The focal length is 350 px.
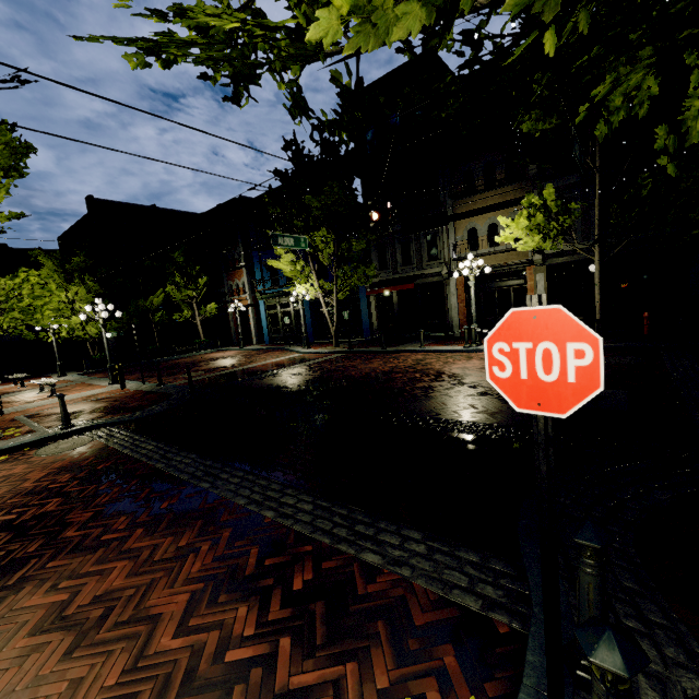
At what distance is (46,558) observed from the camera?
3684mm

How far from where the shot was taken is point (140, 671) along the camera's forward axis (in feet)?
7.70

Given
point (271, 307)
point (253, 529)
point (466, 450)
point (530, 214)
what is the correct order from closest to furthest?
point (253, 529) → point (466, 450) → point (530, 214) → point (271, 307)

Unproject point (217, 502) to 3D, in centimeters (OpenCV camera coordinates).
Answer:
(-167, 194, 442)

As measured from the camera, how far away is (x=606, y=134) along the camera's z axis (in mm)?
13719

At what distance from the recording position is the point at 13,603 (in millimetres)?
3096

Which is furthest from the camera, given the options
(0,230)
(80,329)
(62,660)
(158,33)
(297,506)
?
(80,329)

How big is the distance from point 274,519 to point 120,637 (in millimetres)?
1581

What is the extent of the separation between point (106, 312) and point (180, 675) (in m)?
15.3

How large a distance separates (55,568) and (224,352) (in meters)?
24.1

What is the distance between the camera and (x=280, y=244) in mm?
11945

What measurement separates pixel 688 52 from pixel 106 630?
537cm

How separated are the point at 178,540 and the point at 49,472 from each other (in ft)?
13.7

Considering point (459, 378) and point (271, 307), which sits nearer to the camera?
point (459, 378)

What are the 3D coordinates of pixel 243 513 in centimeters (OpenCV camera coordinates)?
(-125, 193, 411)

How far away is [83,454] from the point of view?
6.82 m

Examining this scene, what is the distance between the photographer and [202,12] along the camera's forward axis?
55.2 inches

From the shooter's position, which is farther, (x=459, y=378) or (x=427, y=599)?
(x=459, y=378)

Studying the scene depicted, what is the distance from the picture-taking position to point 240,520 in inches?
157

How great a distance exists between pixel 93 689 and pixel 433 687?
217 cm

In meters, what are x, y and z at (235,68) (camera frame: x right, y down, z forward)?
(-0.80, -1.96, 2.44)

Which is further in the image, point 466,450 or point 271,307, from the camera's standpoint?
point 271,307

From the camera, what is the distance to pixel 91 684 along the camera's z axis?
2299 millimetres
